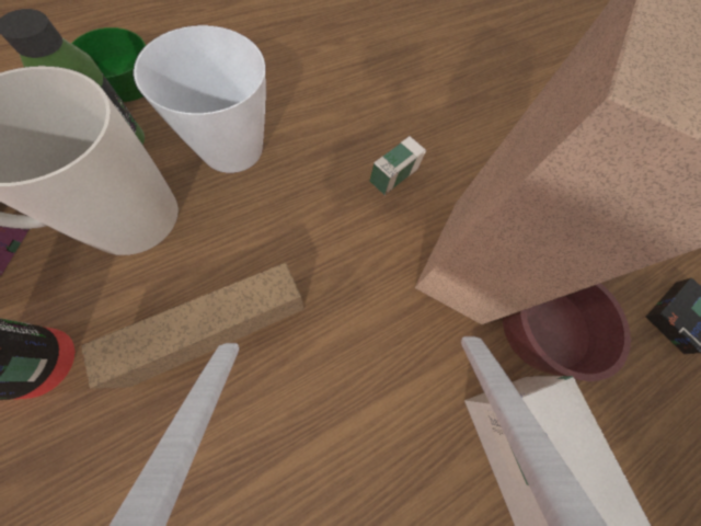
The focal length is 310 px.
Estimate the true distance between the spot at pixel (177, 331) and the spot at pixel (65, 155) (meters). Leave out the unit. 0.174
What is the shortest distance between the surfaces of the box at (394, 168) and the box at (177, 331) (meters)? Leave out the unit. 0.126
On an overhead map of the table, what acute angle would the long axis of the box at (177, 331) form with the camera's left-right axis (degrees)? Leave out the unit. 26
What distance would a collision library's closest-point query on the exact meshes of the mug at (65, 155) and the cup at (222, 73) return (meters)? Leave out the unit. 0.021
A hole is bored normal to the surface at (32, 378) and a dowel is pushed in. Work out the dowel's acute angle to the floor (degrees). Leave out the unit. 0
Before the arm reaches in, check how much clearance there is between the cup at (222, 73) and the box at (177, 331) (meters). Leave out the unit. 0.114
